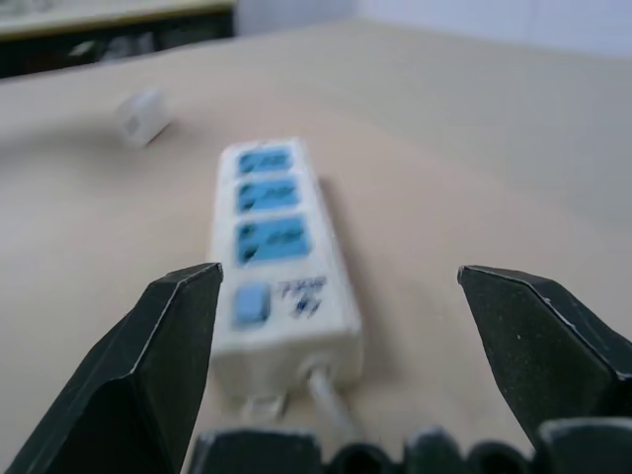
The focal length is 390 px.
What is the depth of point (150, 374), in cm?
6.1
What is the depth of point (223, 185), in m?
0.225
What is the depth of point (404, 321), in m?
0.183
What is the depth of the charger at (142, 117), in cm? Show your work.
Physical size ≈ 4.1 cm
Endpoints: (132, 96), (153, 138)
Size in the image = √((153 − 132)² + (138 − 96)²) = 47 px
Depth = focal length × physical size ÷ size in the image = 390 × 4.1 ÷ 47 = 34.0 cm
